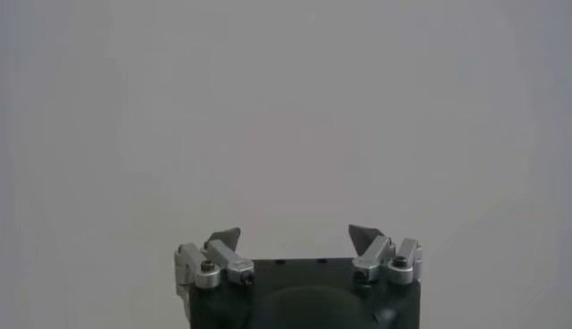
camera depth of the blank wall at (286, 107): 42.9 cm
range the point at (115, 215) to the blank wall at (286, 107): 29.2 cm
the point at (551, 139) range from camera: 44.0 cm
lens-to-point at (206, 291) distance: 13.8 cm
the point at (433, 137) / the point at (506, 268) distance: 22.7 cm
the point at (115, 215) distance to camera: 42.4 cm
